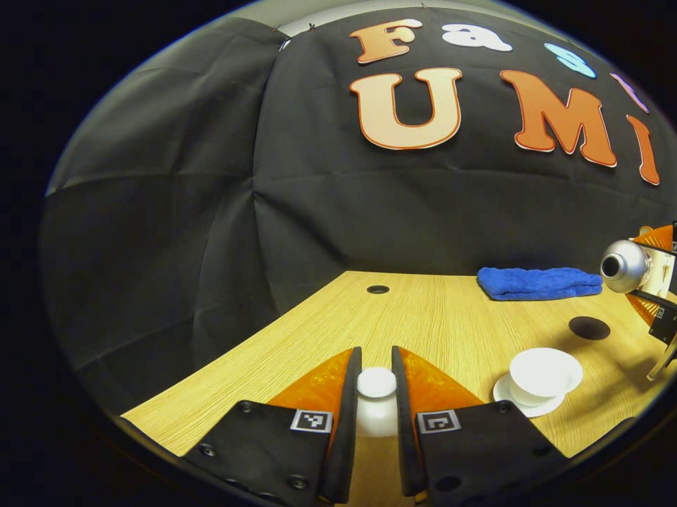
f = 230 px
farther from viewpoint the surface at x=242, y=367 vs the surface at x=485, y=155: The surface at x=485, y=155.
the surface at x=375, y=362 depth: 0.259 m.
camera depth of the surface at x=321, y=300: 0.495 m.
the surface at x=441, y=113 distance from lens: 0.445 m.
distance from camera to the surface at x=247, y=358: 0.262 m.
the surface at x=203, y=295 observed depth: 0.501 m.
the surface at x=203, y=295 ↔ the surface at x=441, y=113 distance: 0.820 m.
